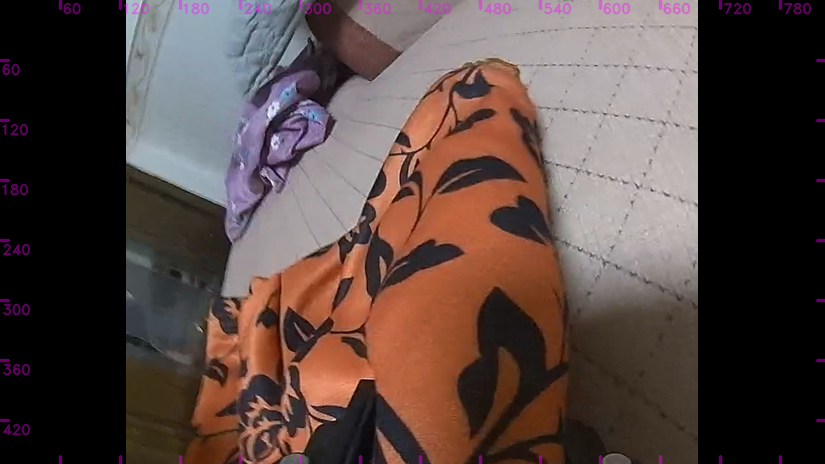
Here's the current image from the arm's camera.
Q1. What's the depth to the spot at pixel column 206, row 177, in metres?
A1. 1.258 metres

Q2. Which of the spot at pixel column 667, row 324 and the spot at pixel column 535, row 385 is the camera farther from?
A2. the spot at pixel column 667, row 324

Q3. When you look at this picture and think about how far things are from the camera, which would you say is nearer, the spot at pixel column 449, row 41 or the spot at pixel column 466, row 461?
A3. the spot at pixel column 466, row 461

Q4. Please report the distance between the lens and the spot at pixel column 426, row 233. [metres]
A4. 0.119 metres

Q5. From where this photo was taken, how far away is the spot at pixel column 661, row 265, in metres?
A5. 0.114 metres

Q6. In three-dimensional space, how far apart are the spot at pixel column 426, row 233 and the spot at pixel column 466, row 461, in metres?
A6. 0.068 metres

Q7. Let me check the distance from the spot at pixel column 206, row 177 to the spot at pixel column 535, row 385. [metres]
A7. 1.428 metres

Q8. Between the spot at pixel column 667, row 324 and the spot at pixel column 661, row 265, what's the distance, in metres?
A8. 0.022 metres

